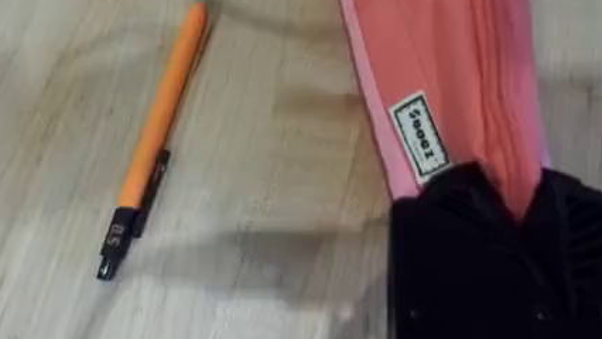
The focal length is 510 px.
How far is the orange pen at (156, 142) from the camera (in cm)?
25.2
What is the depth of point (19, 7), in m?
0.27
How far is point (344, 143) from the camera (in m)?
0.27
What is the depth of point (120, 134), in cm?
25.7
